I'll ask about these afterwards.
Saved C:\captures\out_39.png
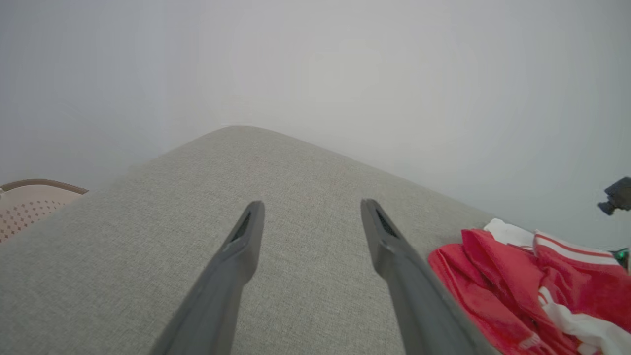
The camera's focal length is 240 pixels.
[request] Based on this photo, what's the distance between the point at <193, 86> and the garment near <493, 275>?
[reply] Approximately 726 mm.
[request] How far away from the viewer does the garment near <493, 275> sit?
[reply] Approximately 235 mm.
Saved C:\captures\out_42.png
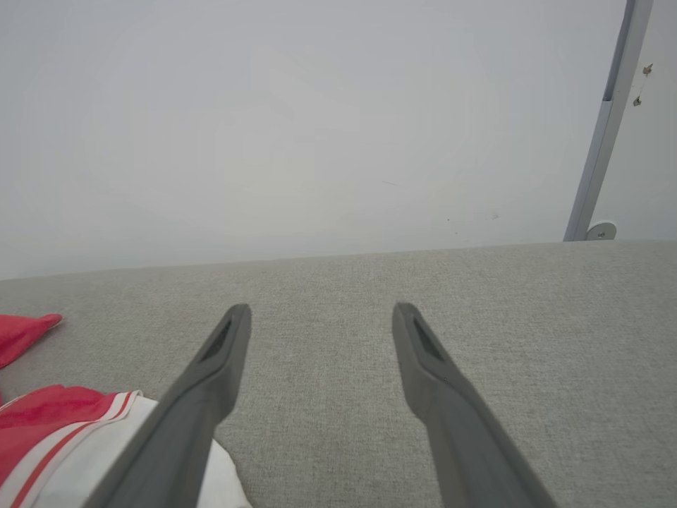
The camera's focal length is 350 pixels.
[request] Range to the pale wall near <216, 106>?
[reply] Approximately 443 mm.
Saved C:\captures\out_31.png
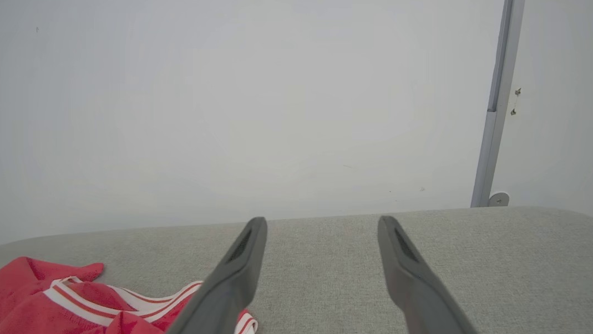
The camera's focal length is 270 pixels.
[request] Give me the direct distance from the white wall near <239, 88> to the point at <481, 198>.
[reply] Approximately 567 mm.
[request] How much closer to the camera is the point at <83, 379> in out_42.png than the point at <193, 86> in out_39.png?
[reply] 367 mm.
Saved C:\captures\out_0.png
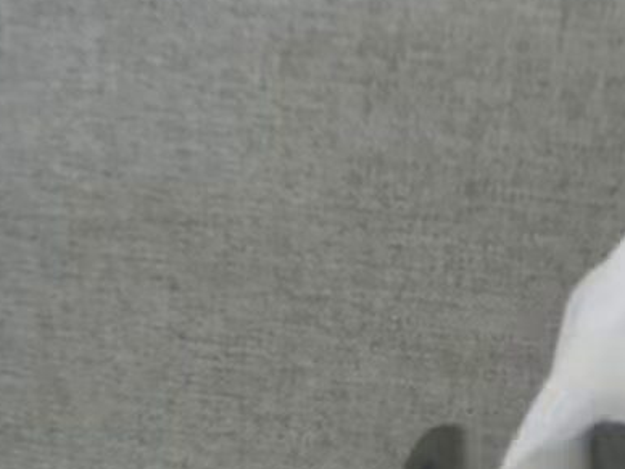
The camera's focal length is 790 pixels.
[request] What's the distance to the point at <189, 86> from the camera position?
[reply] Approximately 121 mm.
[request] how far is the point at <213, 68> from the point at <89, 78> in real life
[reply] Approximately 19 mm.
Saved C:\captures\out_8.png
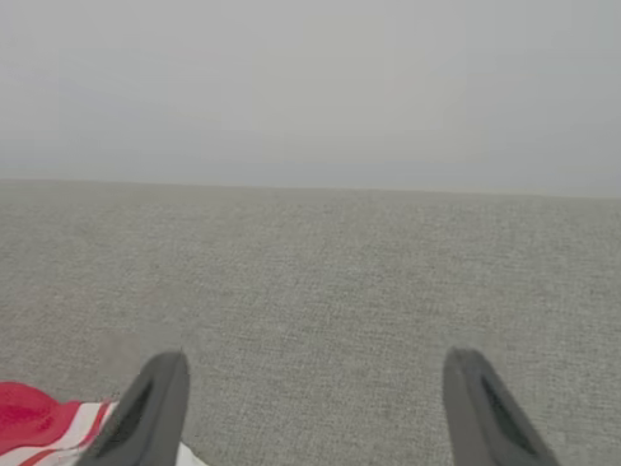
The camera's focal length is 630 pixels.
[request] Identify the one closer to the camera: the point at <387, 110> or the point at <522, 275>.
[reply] The point at <522, 275>.
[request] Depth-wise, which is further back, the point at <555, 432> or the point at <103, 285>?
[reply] The point at <103, 285>.
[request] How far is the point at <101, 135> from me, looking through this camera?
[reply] Approximately 576 mm.
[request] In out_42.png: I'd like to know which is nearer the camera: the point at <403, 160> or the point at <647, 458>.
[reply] The point at <647, 458>.
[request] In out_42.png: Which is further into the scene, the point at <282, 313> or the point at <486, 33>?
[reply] The point at <486, 33>.
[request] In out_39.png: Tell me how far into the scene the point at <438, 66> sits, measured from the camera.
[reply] Approximately 490 mm.
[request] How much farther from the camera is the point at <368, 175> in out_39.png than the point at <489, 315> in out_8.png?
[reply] 114 mm.
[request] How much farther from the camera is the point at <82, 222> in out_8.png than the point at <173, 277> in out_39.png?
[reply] 198 mm.
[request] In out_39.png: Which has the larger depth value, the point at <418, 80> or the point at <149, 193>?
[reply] The point at <418, 80>.
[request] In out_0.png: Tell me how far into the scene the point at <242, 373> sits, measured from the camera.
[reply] Approximately 121 mm.
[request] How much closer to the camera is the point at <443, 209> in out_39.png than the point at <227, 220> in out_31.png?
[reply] 264 mm.
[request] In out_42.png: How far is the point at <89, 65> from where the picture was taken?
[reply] Approximately 417 mm.
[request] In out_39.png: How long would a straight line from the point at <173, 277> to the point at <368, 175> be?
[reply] Approximately 299 mm.
